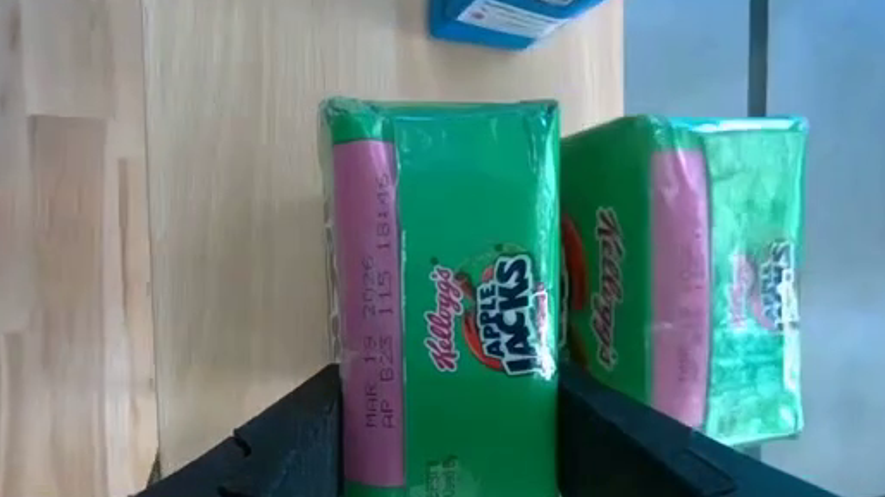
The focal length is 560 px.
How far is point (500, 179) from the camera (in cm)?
9.0
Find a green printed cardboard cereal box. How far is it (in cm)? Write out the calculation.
Position in the image: (441, 169)
Edges: (333, 311), (556, 311)
Apparent size = 556 - 333 = 223 px
Physical size: about 3.7 cm
Depth = focal length * physical size / apparent size = 560 * 3.7 / 223 = 9.3 cm
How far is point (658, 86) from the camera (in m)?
1.500
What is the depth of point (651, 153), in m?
0.106
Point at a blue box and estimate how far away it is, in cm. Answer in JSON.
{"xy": [495, 12], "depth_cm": 18.9}
